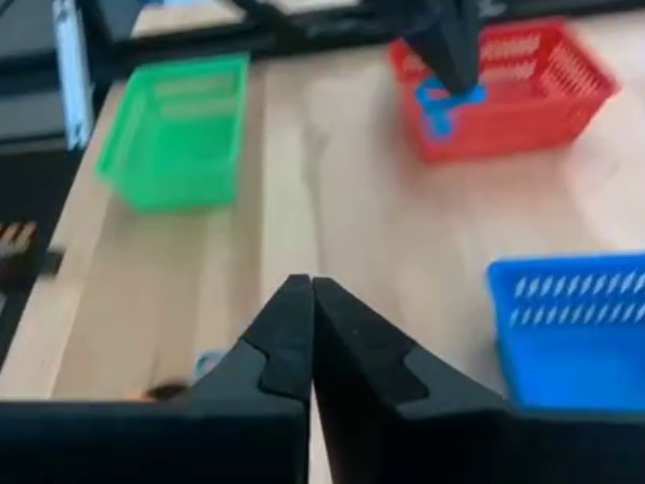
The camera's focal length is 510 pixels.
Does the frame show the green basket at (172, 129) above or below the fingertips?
The green basket at (172, 129) appears above the fingertips in the frame.
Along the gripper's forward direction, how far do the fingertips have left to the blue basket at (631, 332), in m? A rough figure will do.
Around 0.16 m forward.
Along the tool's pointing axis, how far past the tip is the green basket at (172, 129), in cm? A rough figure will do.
Looks like 41 cm.
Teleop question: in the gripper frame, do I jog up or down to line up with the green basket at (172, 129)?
Move the gripper down.
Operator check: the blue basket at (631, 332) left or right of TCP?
Going by the photo, right.
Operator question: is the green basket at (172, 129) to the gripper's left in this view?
Yes.
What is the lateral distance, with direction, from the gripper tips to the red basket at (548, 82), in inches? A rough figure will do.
Looks like 9 in right.
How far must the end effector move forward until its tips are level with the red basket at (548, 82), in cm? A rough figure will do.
I'd say 36 cm.
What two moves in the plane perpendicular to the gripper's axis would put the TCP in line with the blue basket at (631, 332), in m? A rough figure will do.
Go 0.20 m right and 0.12 m down.
